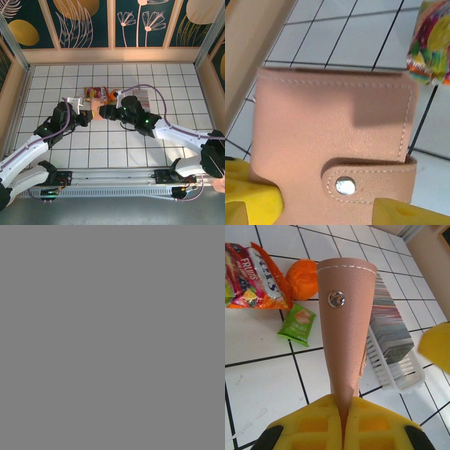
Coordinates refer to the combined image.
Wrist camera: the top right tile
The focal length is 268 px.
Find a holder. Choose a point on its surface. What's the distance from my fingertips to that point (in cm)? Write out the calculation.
Where the fingertips would meet: pixel (308, 214), depth ≈ 9.3 cm
Holder: pixel (333, 153), depth ≈ 12.8 cm
Ahead = object depth - fingertip depth = 12.8 - 9.3 = 3.5 cm
Right of the fingertips ≈ 1.3 cm
Down from the fingertips ≈ -1.6 cm
Distance = √(ahead² + right² + down²) = √(3.5² + 1.3² + (-1.6)²) = 4.1 cm
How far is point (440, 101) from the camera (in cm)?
30.2
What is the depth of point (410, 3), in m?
0.394
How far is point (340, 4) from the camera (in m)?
0.513
